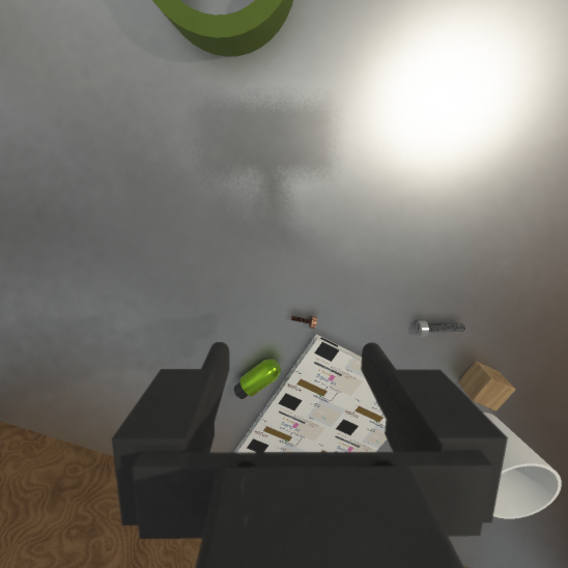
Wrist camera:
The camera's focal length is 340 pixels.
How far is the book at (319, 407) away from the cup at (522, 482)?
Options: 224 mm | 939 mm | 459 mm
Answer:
224 mm
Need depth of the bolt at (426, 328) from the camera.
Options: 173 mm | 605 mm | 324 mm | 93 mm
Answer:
324 mm
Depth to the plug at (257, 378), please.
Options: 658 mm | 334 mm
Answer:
334 mm
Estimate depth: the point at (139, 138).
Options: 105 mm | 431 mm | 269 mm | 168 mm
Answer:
269 mm
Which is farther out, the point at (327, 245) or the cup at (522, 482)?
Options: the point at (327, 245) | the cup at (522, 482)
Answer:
the cup at (522, 482)
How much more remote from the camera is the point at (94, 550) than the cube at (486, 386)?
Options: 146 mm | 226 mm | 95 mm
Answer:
146 mm
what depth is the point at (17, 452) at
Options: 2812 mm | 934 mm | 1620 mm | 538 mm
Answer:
538 mm
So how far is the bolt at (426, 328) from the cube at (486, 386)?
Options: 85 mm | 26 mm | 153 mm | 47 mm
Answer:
85 mm
